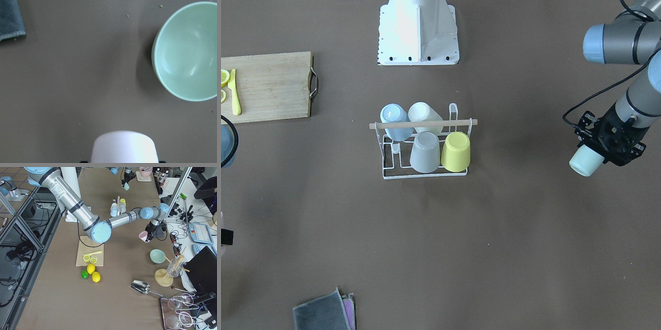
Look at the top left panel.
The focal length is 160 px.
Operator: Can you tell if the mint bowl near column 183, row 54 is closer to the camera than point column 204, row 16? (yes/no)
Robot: No.
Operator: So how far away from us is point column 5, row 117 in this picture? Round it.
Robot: In this image, the depth of point column 5, row 117 is roughly 0.26 m.
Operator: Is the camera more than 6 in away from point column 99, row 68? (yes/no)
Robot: Yes.
